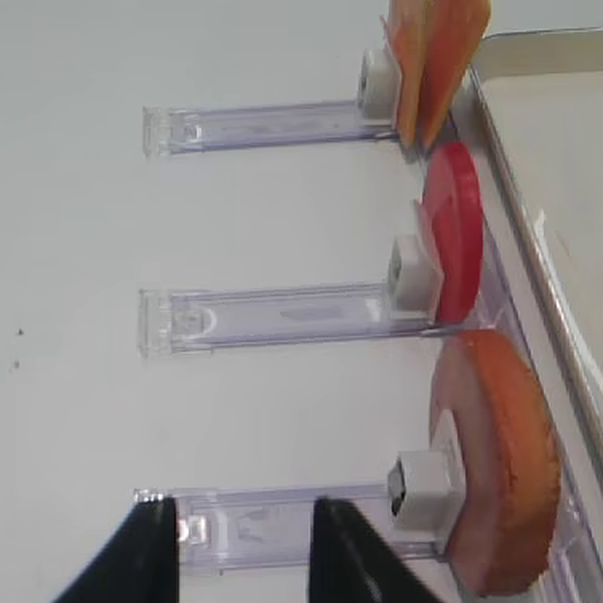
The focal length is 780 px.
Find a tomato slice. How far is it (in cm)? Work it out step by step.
Location: (451, 200)
Edge pixels: (444, 146), (466, 315)
Apparent size = sqrt((466 - 444)^2 + (315 - 146)^2) = 170 px
Physical size ≈ 7.7 cm
Distance = focal length * physical size / apparent size = 780 * 7.7 / 170 = 35.3 cm
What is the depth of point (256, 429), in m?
0.35
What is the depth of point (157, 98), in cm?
47.7
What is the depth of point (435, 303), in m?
0.36
